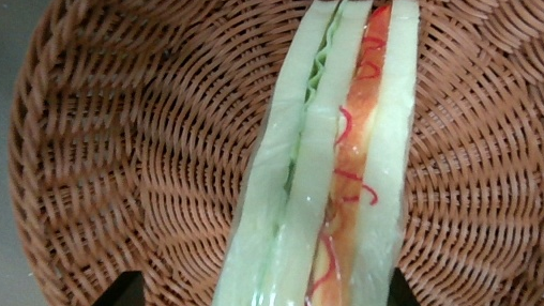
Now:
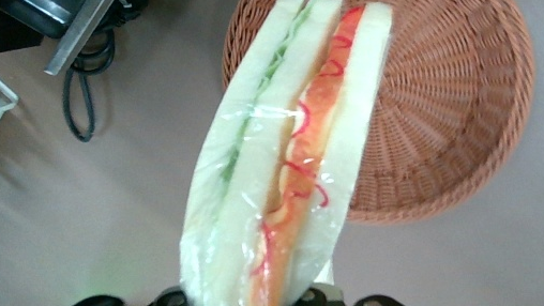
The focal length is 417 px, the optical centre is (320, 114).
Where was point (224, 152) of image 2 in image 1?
moved
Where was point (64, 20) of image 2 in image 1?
out of view
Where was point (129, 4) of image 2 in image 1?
out of view
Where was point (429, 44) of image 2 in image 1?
[451, 138]
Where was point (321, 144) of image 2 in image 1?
moved
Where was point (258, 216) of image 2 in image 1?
moved
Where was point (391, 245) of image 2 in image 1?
out of view
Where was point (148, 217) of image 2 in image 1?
out of view
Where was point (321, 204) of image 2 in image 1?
moved
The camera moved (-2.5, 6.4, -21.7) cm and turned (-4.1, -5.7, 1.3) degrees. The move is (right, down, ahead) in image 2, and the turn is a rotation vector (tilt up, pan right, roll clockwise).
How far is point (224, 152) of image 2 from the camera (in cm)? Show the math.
Same point in image 1: it moved, so can't triangulate
Estimated depth ≈ 13.0 cm
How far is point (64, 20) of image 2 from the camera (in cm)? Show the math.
Same point in image 1: out of view, so can't triangulate
Estimated depth ≈ 42.5 cm
